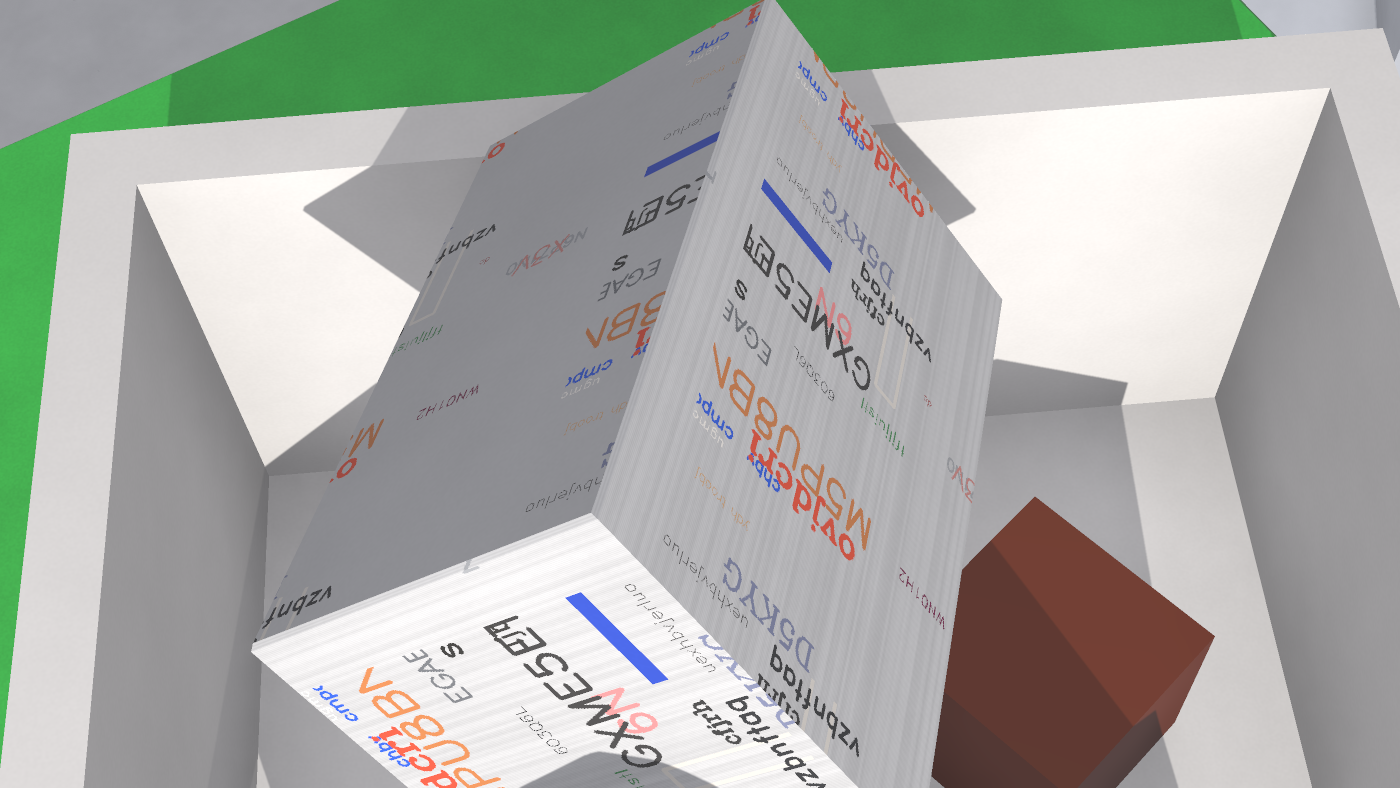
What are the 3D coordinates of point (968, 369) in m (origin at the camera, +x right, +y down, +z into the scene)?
(0.049, -0.004, 0.359)

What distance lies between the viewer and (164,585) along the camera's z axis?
1.234 feet

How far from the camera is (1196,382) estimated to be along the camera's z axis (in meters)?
0.476

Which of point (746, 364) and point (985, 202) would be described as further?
point (985, 202)

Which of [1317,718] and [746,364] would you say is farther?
[1317,718]

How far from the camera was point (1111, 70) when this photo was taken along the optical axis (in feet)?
1.270

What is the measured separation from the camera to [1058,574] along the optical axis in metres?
0.408

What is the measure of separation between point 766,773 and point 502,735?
1.57 inches

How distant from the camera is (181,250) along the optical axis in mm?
399

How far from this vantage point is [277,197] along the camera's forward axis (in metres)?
0.387

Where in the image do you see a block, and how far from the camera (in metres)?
(1059,663), 0.398 metres

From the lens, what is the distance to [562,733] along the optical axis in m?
0.290

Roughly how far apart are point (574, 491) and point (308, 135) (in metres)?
0.150

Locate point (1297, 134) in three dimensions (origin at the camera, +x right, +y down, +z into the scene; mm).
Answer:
(120, -52, 395)

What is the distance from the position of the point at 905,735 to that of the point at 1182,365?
0.198 m

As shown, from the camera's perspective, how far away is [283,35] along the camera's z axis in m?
0.558

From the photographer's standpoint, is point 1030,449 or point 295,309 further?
point 1030,449

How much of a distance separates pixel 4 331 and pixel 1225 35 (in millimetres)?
338
